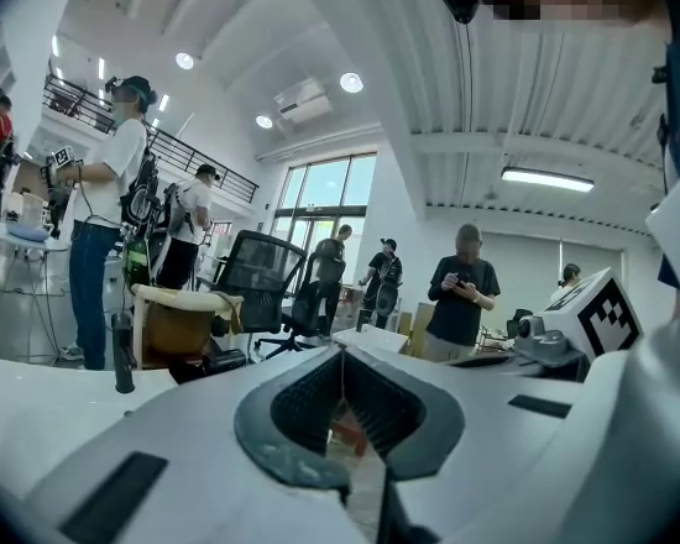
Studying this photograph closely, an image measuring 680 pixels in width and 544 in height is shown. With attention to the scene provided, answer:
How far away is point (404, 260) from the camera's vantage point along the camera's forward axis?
11.729 feet

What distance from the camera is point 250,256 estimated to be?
96.6cm

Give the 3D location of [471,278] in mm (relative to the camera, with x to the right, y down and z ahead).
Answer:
(948, 63, 1187)

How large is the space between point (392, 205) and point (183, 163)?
18.349 ft

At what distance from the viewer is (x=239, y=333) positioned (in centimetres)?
65.8

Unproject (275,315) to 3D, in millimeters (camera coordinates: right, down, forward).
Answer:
(-438, 302, 1223)

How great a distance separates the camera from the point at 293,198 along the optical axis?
5.445 metres

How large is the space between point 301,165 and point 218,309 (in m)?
6.167

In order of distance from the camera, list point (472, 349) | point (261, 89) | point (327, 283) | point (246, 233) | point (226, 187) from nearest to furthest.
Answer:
point (246, 233)
point (472, 349)
point (327, 283)
point (261, 89)
point (226, 187)

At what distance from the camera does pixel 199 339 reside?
615 mm

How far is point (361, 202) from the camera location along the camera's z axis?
4.422m

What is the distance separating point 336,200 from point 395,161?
179.7cm

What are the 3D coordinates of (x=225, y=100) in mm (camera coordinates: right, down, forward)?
(-3351, -4877, 3614)

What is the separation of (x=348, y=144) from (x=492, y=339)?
558.7 centimetres

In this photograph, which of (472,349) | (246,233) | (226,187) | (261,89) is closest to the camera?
(246,233)

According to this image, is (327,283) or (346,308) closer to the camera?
(327,283)

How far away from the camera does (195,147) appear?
3753 mm

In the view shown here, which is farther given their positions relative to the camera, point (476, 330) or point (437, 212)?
point (437, 212)

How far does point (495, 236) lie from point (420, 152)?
2.488 meters

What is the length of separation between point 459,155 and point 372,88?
57.53 inches

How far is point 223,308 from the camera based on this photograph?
579 millimetres

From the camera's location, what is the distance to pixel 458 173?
7.402 ft

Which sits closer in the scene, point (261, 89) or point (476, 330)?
point (476, 330)
